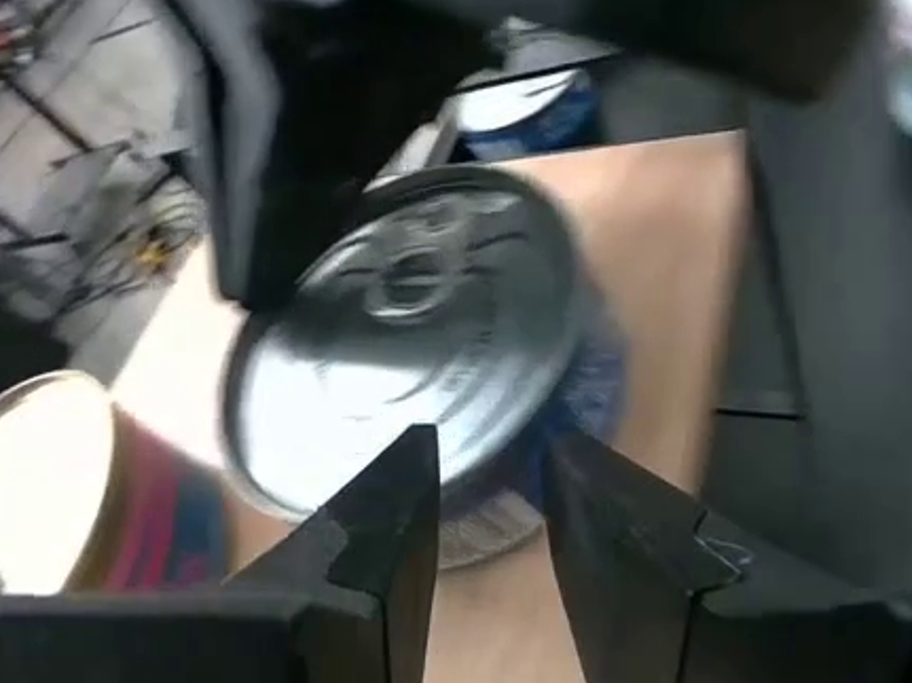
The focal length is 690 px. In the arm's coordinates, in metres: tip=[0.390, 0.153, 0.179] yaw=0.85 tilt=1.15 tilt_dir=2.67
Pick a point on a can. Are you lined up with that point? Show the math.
Can: at (53, 504)
Where the gripper would land if lowered straight down: (509, 469)
Gap right in the picture: about -0.101 m
Gap up in the picture: about 0.011 m (as if seen from straight overhead; perspective puts the point's pixel below the landing spot)
Picture right, in the arm's axes = (cos(yaw), sin(yaw)) = (cos(0.85), sin(0.85)) = (0.660, 0.751)
Picture up, in the arm's axes = (-sin(yaw), cos(yaw)) = (-0.751, 0.660)
Move = gap right * picture right + gap up * picture up = -0.101 * (0.660, 0.751) + 0.011 * (-0.751, 0.660) = (-0.075, -0.069) m
Target = tip + move = (0.390, 0.153) + (-0.075, -0.069) = (0.315, 0.084) m
Length of the move = sqrt((-0.075)^2 + (-0.069)^2) = 0.102 m
Lined up (within 0.02 m)? 0.102 >= 0.02, so no
